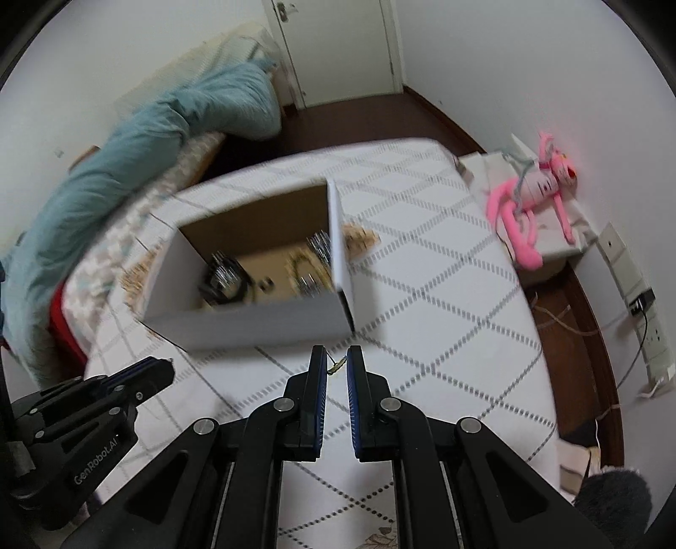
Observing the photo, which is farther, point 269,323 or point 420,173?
point 420,173

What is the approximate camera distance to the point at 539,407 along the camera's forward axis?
14.0 centimetres

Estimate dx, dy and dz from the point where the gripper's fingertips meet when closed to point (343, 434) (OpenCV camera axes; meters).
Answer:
(0.004, 0.071, 0.039)

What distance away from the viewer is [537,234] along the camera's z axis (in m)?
0.508

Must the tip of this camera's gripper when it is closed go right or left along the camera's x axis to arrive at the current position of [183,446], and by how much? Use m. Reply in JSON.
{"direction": "left", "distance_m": 0.042}

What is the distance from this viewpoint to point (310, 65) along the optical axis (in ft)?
4.947

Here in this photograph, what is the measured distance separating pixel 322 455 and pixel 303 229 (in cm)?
21.0

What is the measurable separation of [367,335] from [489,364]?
0.103m

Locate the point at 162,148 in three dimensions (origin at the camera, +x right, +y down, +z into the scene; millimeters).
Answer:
(-437, -348, 478)

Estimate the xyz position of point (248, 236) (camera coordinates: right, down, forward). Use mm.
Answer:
(-94, -54, 264)

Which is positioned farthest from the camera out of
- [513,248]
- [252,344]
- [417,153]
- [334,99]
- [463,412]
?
[334,99]

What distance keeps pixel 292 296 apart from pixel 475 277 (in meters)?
0.173

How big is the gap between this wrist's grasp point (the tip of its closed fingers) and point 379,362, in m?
0.076

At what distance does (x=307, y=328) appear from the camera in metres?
0.194

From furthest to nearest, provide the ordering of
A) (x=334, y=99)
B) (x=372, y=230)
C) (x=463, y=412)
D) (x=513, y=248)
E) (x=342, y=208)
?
(x=334, y=99) → (x=513, y=248) → (x=342, y=208) → (x=372, y=230) → (x=463, y=412)

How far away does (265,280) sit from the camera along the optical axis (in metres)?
0.257

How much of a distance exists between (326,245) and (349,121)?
1626 mm

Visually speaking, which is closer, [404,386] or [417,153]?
[404,386]

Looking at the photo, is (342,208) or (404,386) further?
(342,208)

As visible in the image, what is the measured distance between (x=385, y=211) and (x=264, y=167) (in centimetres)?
24.7

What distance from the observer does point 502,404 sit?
153mm

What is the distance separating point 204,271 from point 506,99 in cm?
105.2

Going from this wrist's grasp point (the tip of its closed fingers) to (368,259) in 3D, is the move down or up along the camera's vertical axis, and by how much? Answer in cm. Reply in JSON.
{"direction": "up", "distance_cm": 6.3}

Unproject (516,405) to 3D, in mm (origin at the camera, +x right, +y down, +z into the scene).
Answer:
(137, 90, 148)

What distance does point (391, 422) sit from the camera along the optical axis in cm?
6.9

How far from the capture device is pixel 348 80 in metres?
1.650

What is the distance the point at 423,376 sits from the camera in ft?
0.594
